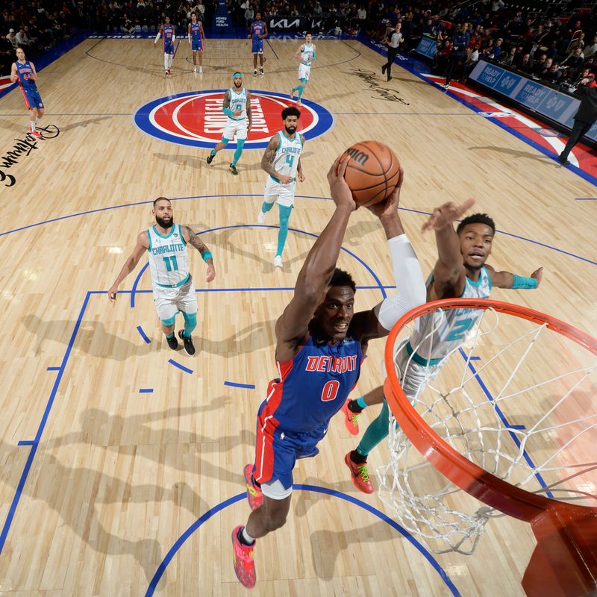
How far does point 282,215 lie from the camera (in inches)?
233

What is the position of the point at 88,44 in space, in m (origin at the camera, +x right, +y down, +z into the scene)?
(-9.51, -11.51, 19.59)

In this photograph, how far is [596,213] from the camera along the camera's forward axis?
27.3 ft

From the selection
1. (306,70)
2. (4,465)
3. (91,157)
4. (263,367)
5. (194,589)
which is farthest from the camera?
(306,70)

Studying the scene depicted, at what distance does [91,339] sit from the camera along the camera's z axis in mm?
4996

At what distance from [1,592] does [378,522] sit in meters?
2.75

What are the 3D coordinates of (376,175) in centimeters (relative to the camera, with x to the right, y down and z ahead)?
(35, -55, 193)

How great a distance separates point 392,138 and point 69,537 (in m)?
10.6

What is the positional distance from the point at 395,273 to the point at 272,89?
45.1 feet

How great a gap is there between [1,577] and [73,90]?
14.1 meters

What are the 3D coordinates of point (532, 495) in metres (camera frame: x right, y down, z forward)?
(0.83, 0.70, 1.54)

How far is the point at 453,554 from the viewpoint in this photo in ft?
10.9

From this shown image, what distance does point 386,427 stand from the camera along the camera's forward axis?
324 centimetres

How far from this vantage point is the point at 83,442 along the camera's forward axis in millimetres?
3951

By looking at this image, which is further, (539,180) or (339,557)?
(539,180)

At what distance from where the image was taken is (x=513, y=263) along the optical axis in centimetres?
670

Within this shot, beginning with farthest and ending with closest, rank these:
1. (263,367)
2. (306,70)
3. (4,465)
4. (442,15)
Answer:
(442,15) > (306,70) > (263,367) > (4,465)

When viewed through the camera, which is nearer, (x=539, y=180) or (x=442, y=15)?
(x=539, y=180)

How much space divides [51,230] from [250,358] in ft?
14.1

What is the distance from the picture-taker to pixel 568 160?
34.3 feet

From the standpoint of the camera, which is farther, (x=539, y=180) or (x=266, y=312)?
(x=539, y=180)

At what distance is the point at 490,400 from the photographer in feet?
14.9

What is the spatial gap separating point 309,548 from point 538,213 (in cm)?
750
